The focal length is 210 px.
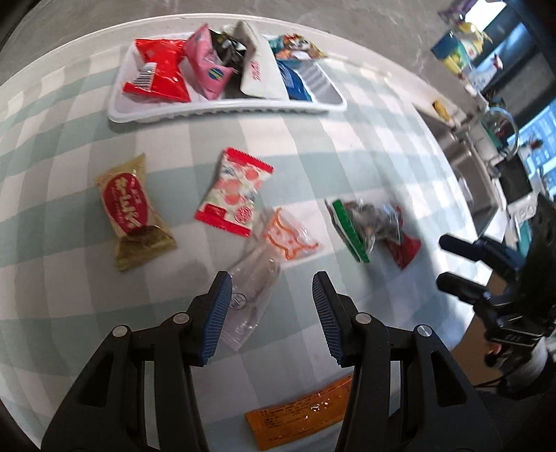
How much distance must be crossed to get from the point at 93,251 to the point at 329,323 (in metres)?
0.174

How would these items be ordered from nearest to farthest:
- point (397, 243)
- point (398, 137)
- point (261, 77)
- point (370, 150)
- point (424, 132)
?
point (261, 77) < point (397, 243) < point (370, 150) < point (398, 137) < point (424, 132)

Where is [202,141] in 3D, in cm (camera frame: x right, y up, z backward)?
(-6.6, 7.8, -18.8)

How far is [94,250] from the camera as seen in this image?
0.419ft

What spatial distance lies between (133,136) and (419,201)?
14.77 inches

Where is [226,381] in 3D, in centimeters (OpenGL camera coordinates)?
(-3.4, -12.0, -12.8)

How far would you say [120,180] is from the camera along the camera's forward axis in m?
0.131

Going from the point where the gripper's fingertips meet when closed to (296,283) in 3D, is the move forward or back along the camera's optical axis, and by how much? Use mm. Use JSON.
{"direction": "forward", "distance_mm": 41}

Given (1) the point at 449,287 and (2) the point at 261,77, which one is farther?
(2) the point at 261,77

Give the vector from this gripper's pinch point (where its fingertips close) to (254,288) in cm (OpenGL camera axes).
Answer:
(-1.3, -1.5, -2.9)

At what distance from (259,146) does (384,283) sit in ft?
0.635

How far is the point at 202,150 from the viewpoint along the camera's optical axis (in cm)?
18.5

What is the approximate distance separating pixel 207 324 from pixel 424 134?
20.90 inches

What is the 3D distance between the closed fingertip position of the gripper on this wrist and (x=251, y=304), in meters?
0.039

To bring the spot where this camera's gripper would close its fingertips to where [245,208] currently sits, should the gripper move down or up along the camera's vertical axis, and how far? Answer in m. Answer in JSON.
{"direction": "up", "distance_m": 0.046}

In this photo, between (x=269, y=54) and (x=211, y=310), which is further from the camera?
(x=269, y=54)

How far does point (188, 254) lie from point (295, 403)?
0.494 feet

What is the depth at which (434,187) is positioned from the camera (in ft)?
0.990

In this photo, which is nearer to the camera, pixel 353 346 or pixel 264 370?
pixel 353 346

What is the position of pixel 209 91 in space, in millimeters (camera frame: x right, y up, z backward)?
(-69, 144, -197)

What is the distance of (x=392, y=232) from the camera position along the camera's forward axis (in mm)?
186

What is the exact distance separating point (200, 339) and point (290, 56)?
32.2cm

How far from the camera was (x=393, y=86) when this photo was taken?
422 mm

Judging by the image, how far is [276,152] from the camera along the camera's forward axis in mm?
209

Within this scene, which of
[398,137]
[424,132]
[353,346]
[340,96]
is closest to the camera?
[353,346]

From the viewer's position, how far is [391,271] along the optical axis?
207mm

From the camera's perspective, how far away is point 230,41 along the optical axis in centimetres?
20.4
